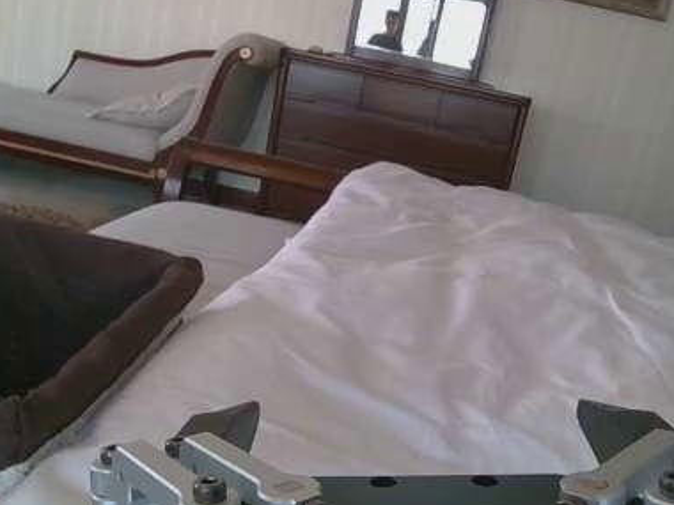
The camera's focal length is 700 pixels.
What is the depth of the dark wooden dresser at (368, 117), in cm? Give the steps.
True span ≈ 112.8 cm
Endpoints: (276, 100), (518, 146)
Apparent span = √((518 − 276)² + (146 − 100)²) = 246 px
Depth = focal length × true span / apparent span = 700 × 112.8 / 246 = 321.0 cm
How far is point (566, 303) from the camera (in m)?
0.889
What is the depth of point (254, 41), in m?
2.962
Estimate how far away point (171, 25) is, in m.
3.644
